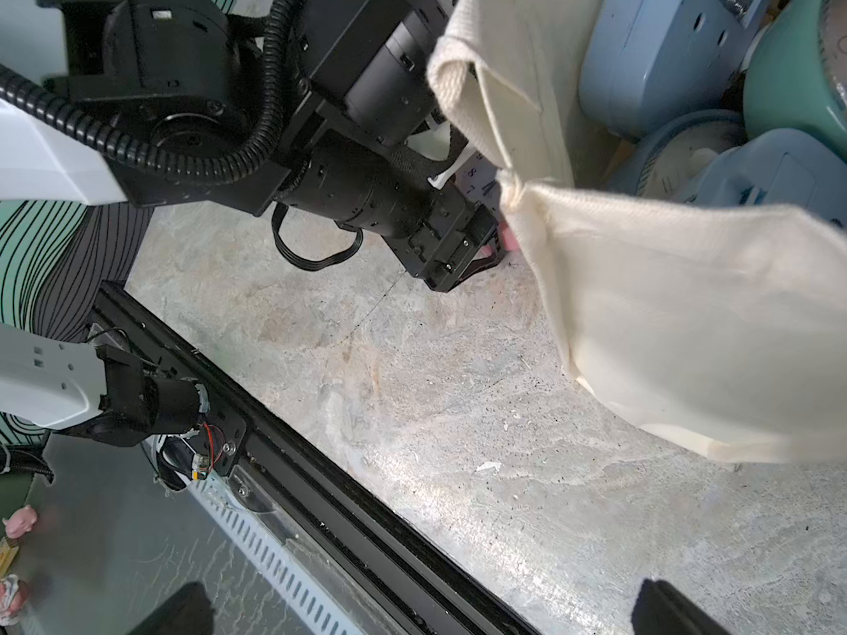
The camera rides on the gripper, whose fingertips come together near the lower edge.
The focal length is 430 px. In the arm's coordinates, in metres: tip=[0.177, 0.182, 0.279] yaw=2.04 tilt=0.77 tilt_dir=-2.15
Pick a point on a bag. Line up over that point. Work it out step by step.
Bag: at (763, 340)
Spot straight below the gripper: (570, 493)
Offset right in the picture ≈ 0.080 m
Offset up in the picture ≈ 0.060 m
Picture right, in the arm's axes = (cos(yaw), sin(yaw)) = (cos(2.04), sin(2.04)) = (-0.452, 0.892)
Picture up, in the arm's axes = (-sin(yaw), cos(yaw)) = (-0.892, -0.452)
Move = offset right × picture right + offset up × picture up = 0.080 × (-0.452, 0.892) + 0.060 × (-0.892, -0.452) = (-0.090, 0.044) m
Target = tip + move = (0.177, 0.182) + (-0.090, 0.044) = (0.087, 0.226) m
Distance to move = √((-0.090)² + 0.044²) = 0.100 m
Lined up to begin with (within 0.02 m)? 0.100 ≥ 0.02, so no
